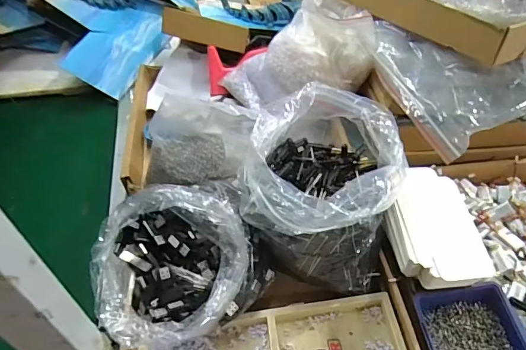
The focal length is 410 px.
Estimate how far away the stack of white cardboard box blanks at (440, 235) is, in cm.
54.2
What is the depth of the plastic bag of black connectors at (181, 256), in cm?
53.1
